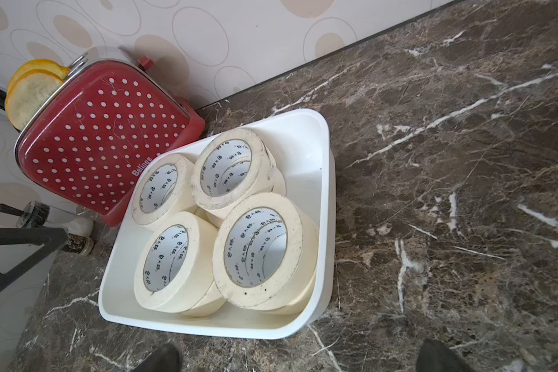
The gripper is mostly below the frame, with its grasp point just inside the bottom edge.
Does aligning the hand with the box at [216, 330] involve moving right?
nope

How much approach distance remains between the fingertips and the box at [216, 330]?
around 10.8 cm

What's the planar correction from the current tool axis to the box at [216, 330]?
8.5 cm left, 11.9 cm down

